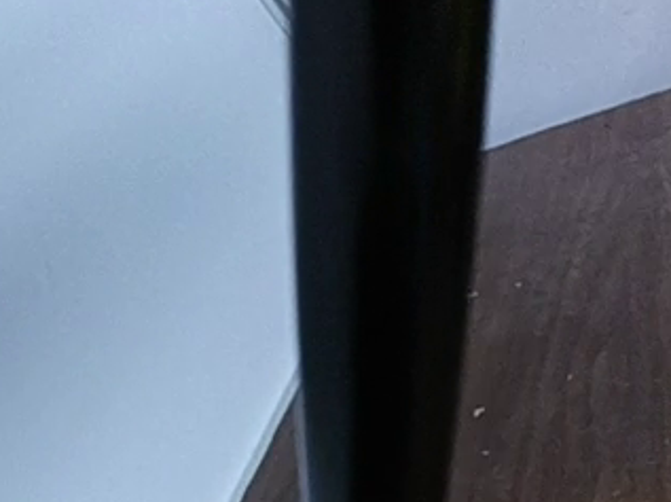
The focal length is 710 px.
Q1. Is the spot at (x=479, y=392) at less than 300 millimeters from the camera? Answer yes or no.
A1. no

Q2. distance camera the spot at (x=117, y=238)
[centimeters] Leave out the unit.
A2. 46.3

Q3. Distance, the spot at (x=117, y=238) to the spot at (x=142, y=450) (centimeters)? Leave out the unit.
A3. 14.1

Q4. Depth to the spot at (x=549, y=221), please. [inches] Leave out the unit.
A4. 19.4

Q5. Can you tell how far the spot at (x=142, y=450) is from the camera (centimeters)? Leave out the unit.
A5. 42.2

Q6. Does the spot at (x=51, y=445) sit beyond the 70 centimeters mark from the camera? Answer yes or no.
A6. no

